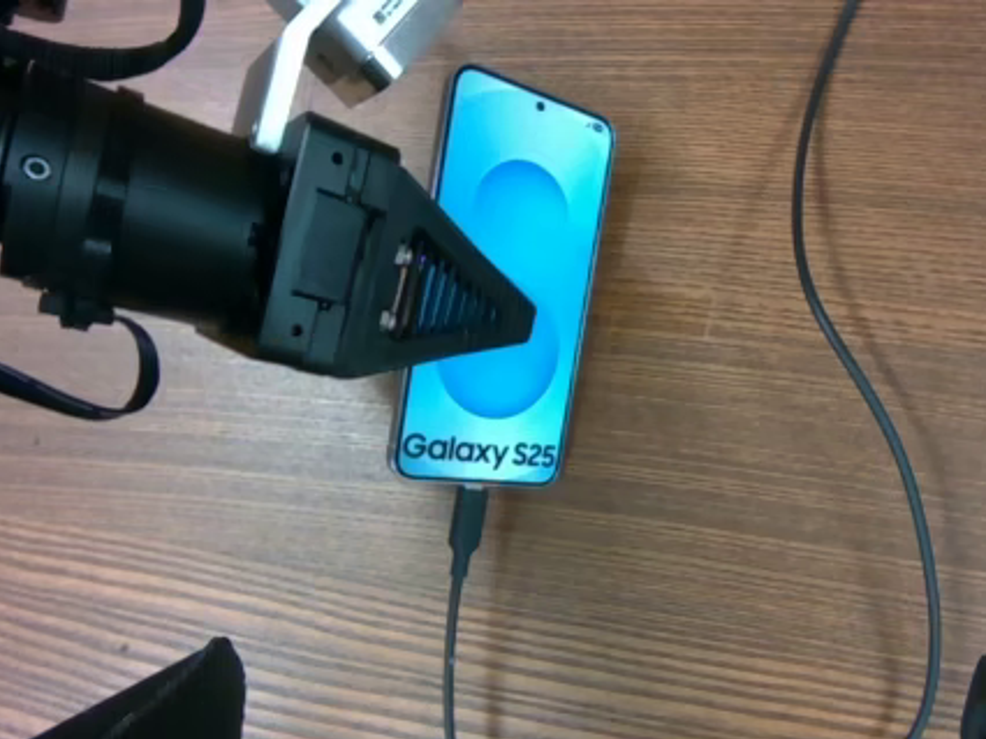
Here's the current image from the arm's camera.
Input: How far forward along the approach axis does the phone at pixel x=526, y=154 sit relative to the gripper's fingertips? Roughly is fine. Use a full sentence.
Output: To be level with the phone at pixel x=526, y=154, the gripper must still advance 21 cm.
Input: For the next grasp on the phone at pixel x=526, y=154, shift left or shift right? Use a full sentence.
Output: The phone at pixel x=526, y=154 lies to the gripper's left.
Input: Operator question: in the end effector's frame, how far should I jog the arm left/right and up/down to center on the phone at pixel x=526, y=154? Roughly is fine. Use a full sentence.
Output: In the tool frame, pointing the fingers straight at the phone at pixel x=526, y=154 calls for a shift of 3 cm left and 4 cm up.
